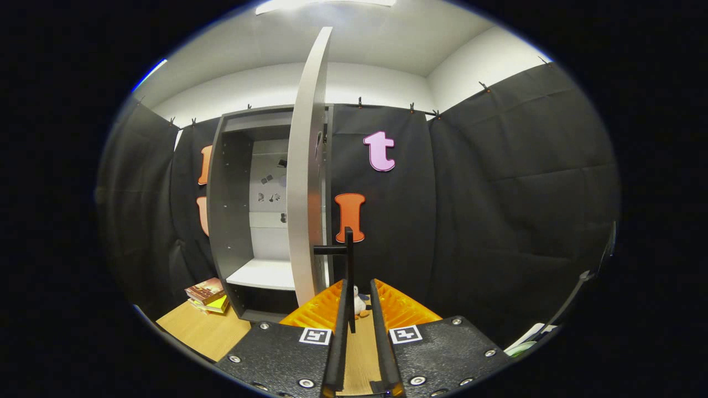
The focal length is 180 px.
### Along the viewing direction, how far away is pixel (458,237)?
904 mm

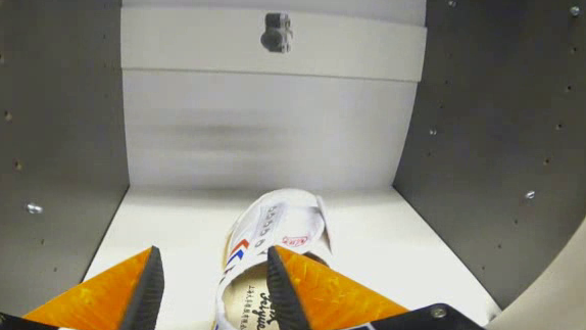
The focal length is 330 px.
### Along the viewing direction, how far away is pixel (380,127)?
408 mm

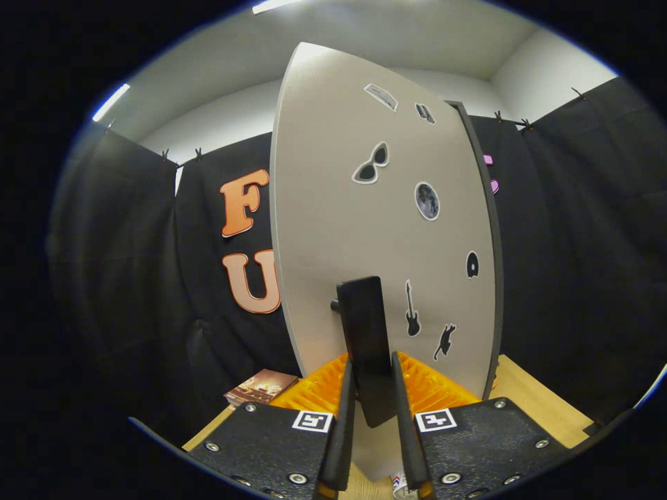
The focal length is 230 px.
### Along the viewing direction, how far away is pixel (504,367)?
585 mm

